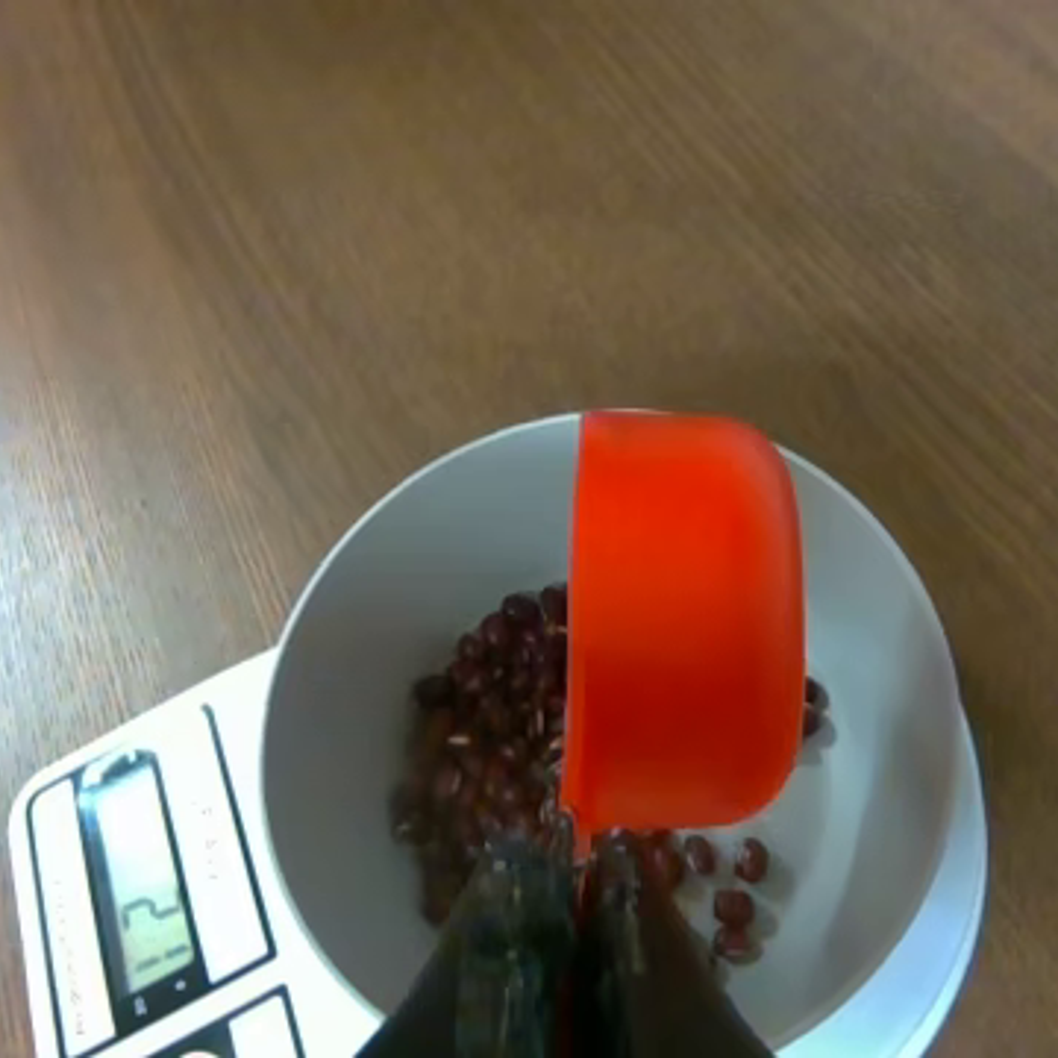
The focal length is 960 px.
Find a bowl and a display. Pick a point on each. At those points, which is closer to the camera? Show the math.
Bowl: at (462, 539), depth ≈ 20.3 cm
Display: at (136, 850), depth ≈ 23.2 cm
Depths: 20.3 < 23.2
Closer: bowl
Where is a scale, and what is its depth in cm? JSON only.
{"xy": [174, 971], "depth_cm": 21.7}
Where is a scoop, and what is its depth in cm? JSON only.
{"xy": [718, 700], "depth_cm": 10.1}
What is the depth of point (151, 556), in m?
0.30
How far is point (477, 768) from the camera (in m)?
0.20
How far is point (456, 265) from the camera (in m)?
0.34
